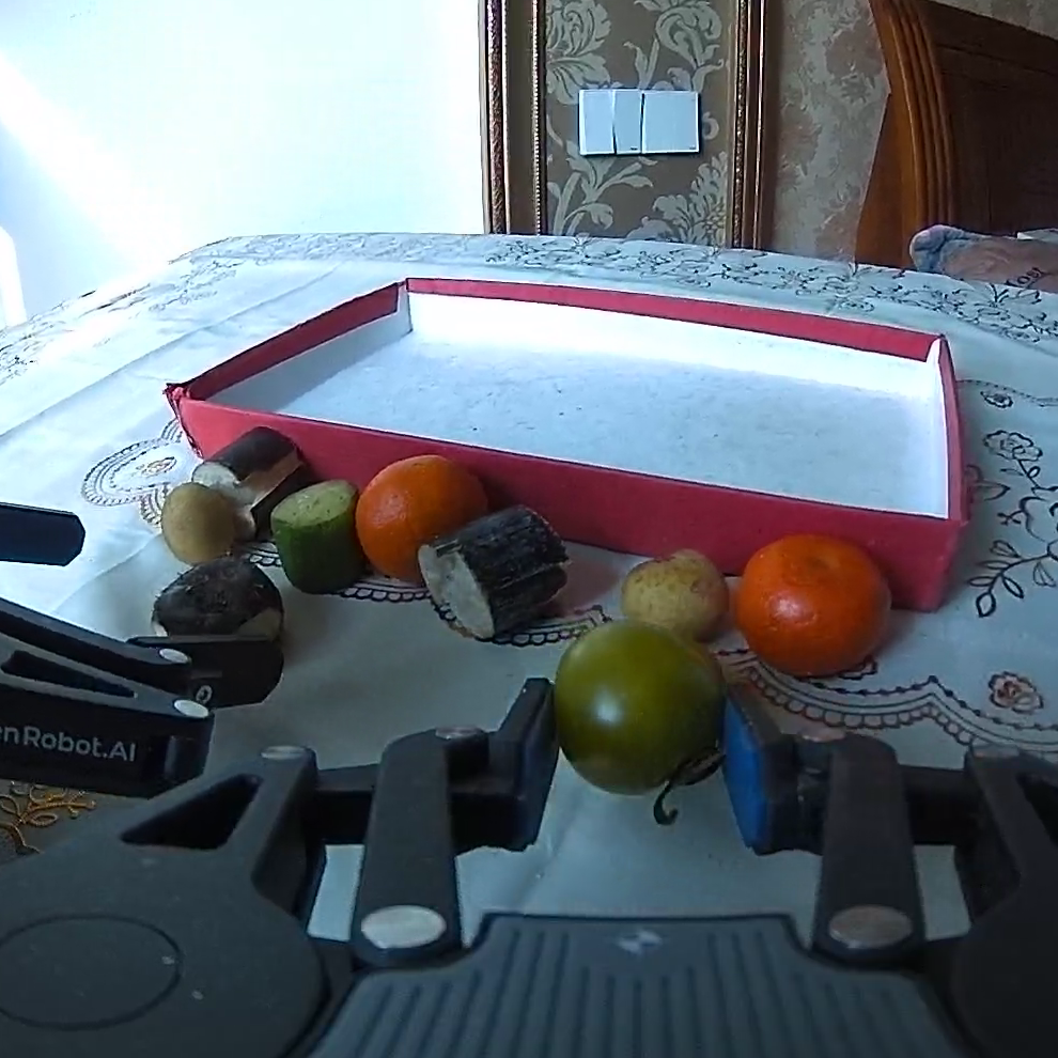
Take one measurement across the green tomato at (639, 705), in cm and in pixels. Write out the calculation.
True size ≈ 3.1 cm
Edge pixels: (639, 623), (639, 793)
Apparent size = 793 - 623 = 170 px
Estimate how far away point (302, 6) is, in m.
0.78
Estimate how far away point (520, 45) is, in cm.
86.5
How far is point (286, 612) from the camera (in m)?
0.24
